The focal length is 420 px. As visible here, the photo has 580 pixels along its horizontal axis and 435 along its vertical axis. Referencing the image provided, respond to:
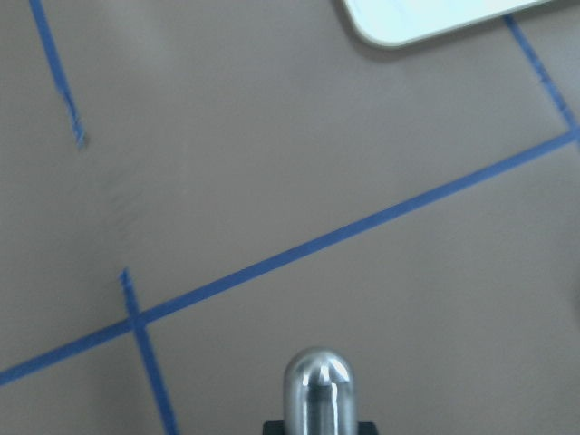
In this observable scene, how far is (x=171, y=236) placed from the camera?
37.4 cm

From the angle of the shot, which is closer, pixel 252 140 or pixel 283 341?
pixel 283 341

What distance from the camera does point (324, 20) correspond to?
0.436 meters

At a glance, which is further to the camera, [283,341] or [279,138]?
[279,138]

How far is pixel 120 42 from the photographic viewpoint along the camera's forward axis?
421 millimetres

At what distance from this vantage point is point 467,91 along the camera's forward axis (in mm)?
423

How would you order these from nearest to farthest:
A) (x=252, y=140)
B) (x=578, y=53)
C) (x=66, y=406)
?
(x=66, y=406) < (x=252, y=140) < (x=578, y=53)

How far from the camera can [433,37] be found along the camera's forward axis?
0.436 m

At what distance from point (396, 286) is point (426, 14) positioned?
28.8 cm

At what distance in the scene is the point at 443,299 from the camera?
0.371 metres

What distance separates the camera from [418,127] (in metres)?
0.411

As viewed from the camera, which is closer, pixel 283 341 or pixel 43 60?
pixel 283 341

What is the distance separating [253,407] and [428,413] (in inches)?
5.67

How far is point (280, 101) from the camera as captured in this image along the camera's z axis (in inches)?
16.21

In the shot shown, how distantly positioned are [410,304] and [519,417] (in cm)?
12.5

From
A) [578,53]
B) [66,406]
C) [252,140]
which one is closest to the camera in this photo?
[66,406]

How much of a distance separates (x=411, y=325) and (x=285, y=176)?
6.84 inches

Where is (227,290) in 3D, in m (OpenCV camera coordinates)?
(-0.054, 0.061, 0.363)

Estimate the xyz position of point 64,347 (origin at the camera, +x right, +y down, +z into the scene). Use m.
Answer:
(-0.185, 0.105, 0.344)

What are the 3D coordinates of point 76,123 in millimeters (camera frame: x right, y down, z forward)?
(-201, -91, 396)

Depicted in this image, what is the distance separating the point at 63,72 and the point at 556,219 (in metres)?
0.492

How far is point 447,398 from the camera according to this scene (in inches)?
13.80

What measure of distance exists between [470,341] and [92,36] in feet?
1.507
